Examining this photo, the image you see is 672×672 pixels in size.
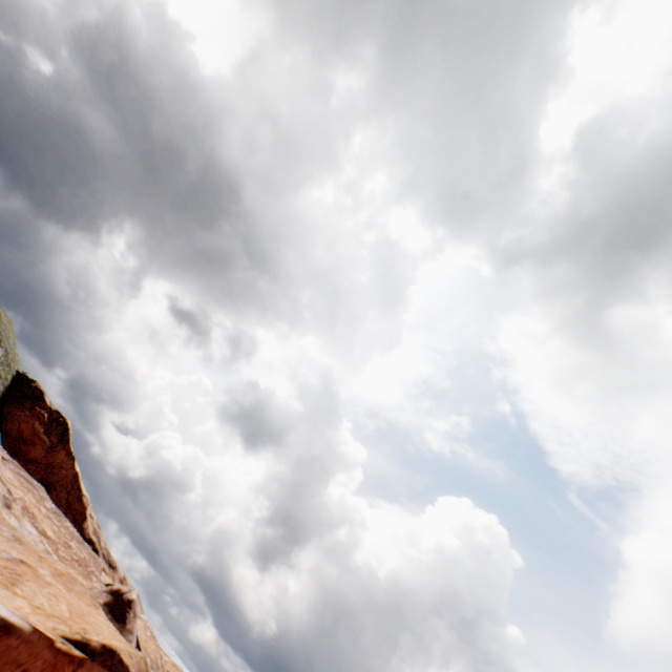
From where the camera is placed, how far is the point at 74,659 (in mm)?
9062

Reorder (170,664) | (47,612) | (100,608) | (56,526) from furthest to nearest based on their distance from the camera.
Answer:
1. (170,664)
2. (56,526)
3. (100,608)
4. (47,612)

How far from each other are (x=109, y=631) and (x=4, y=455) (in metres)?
31.0

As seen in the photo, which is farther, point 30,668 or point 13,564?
point 13,564

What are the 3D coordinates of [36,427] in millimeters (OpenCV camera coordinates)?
(-40344, 12365, 45219)

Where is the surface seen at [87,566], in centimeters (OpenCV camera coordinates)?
(-2183, 2026, 2953)

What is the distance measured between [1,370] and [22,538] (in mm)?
42519

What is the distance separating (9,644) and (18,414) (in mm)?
50230

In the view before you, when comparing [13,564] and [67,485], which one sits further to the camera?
[67,485]

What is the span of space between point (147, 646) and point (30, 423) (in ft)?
106

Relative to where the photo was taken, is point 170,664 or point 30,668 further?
point 170,664

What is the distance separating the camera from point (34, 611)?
9281 mm

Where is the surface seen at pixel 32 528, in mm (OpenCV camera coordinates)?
(-16242, 10295, 17953)

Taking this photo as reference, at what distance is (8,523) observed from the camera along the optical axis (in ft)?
46.6

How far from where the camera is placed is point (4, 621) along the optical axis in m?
7.99

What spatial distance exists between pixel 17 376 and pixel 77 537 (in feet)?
93.8

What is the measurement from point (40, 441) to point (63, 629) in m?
47.8

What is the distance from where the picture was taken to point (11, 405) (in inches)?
1754

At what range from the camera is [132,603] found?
24.6 metres

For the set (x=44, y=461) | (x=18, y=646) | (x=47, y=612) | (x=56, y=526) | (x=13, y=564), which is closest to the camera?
(x=18, y=646)

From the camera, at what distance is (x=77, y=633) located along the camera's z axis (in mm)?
9727

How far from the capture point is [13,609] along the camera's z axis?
8.51 meters

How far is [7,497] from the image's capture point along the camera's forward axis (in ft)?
56.6
